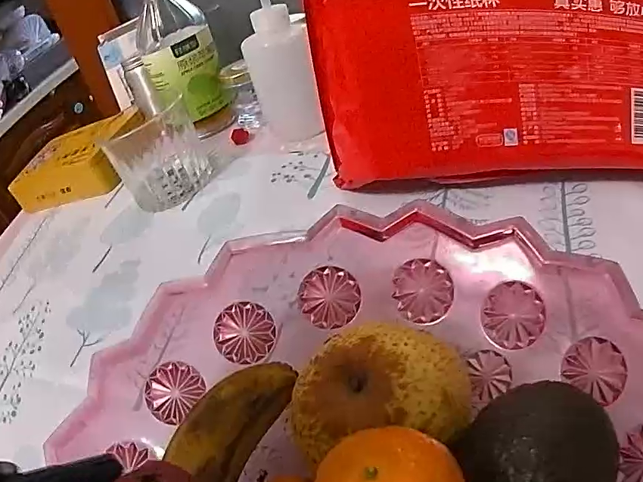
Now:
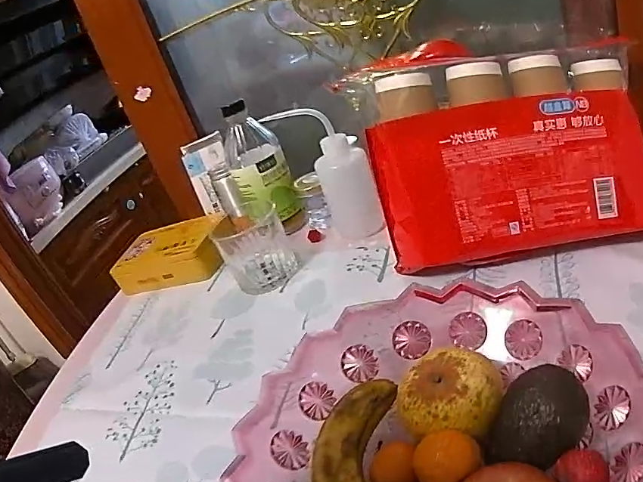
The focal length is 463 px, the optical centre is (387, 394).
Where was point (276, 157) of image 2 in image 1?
[199, 38]
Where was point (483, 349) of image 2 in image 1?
[443, 323]
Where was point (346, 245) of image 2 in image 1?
[278, 147]
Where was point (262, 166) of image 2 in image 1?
[178, 49]
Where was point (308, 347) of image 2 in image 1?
[163, 305]
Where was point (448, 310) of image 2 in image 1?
[393, 253]
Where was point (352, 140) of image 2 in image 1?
[295, 13]
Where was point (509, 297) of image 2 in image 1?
[496, 241]
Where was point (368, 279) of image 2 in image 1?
[296, 194]
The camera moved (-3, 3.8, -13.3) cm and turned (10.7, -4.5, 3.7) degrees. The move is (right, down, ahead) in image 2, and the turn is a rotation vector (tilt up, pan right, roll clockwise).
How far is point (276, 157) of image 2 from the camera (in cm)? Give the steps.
Match in image 1: (199, 38)
Lens distortion: too large to triangulate
Depth by eye ≈ 51.9 cm
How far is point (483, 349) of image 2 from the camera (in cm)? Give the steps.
Match in image 1: (443, 323)
Lens distortion: small
With the camera's turn undone = (443, 323) rotated by (-10.7, 4.5, -3.7) degrees = (478, 405)
Parallax in y = 405 - 349 = 56 px
Pixels from centre = 405 - 394 = 11 px
Depth = (focal length · move down - pixels from centre · move ahead) / parallax = (463 · 3.8 - 11 · (-13.3)) / 56 = (1759.4 - (-146.3)) / 56 = 1905.7 / 56 = 34.0 cm
